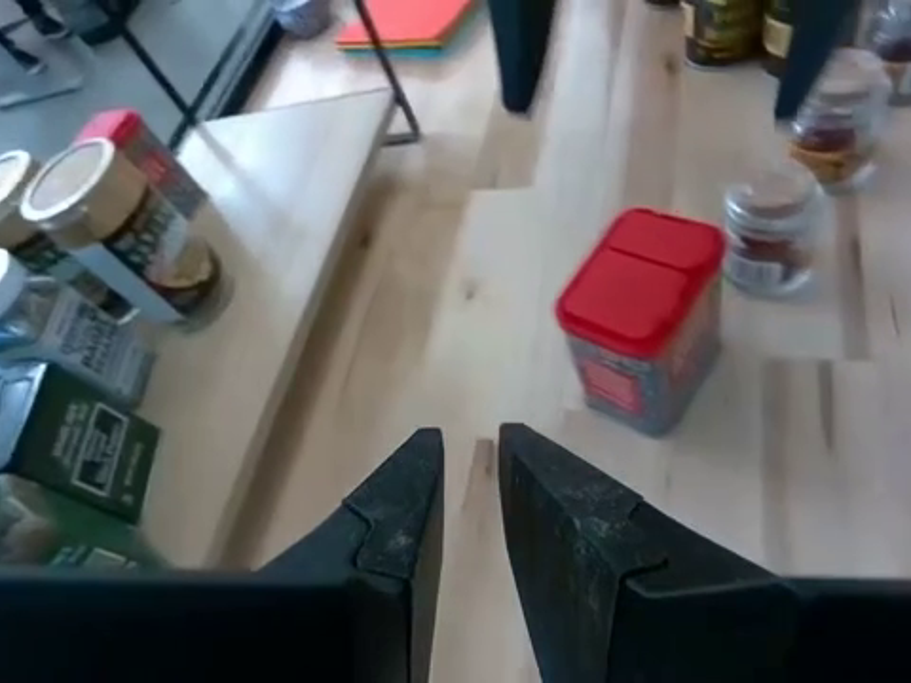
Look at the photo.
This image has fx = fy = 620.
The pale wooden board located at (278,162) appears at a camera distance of 453 millimeters.
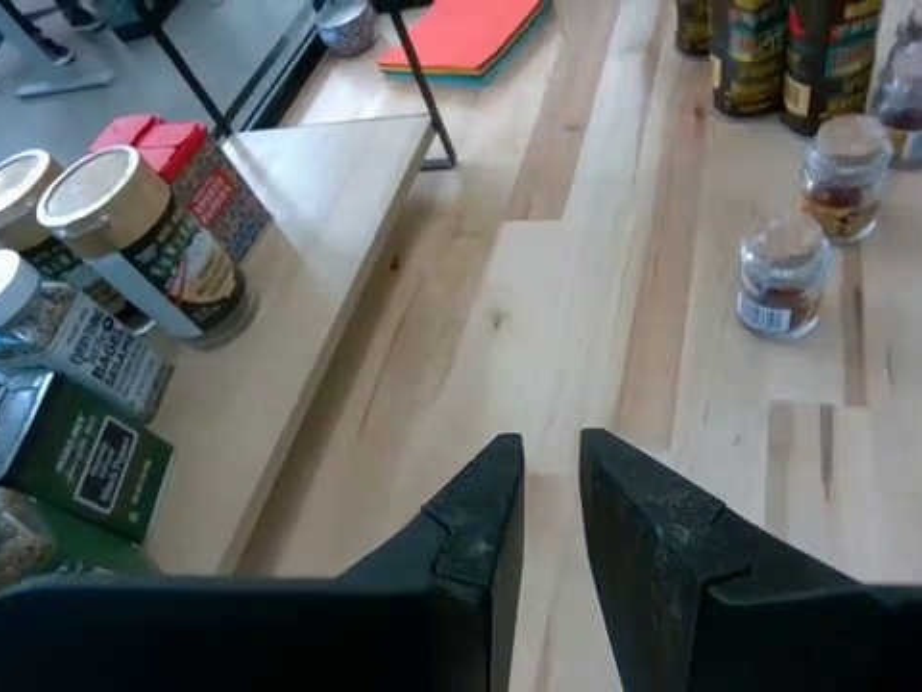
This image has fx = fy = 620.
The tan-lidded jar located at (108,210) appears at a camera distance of 296 millimeters.
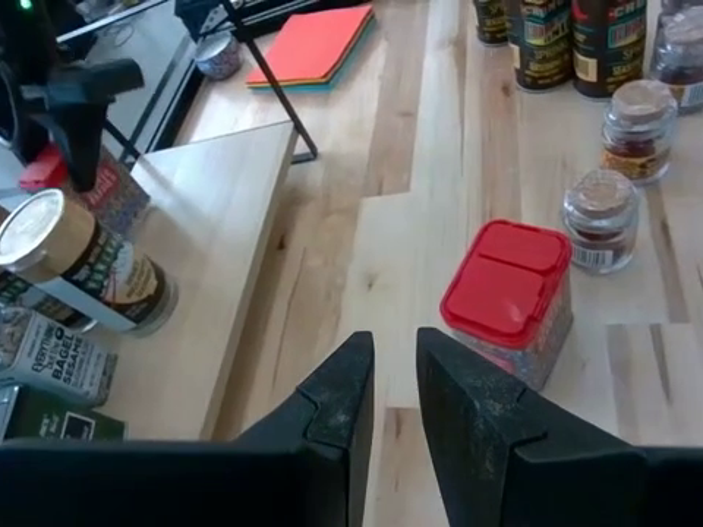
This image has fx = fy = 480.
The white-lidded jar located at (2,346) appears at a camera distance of 281 millimeters.
